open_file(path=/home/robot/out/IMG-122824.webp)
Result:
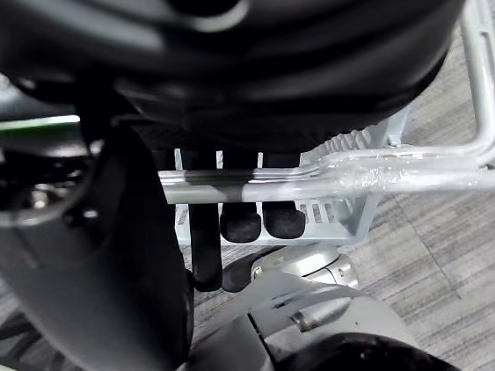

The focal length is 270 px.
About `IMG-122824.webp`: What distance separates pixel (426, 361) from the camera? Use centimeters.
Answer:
4.8 centimetres.
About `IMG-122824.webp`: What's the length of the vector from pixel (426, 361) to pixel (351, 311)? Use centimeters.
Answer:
They're about 2.8 centimetres apart.
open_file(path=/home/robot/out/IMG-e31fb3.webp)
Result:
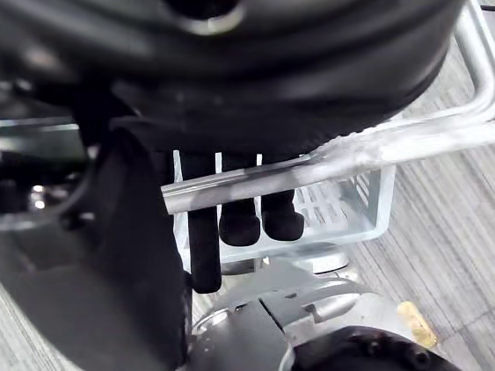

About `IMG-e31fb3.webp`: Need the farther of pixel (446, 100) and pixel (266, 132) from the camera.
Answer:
Probably pixel (446, 100).
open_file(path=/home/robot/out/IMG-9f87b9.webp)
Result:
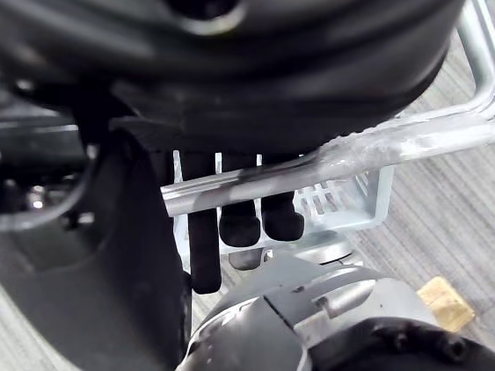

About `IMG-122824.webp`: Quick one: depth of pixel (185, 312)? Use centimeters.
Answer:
I'd say 7.5 centimetres.
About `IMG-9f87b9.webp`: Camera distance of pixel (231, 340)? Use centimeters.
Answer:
Its depth is about 10.6 centimetres.
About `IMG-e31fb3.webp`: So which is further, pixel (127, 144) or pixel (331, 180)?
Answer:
Pixel (331, 180) is the farther one.
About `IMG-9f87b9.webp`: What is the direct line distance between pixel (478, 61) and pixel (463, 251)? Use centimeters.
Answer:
The distance is about 65.7 centimetres.
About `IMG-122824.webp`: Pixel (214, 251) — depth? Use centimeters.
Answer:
Looks like 12.2 centimetres.
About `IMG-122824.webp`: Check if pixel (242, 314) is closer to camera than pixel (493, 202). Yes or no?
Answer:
yes
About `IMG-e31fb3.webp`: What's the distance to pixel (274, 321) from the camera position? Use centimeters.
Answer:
11.5 centimetres from the camera.
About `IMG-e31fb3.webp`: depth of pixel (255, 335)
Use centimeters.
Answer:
About 11.0 centimetres from the camera.
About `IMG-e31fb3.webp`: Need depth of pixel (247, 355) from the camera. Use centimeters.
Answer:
10.2 centimetres.
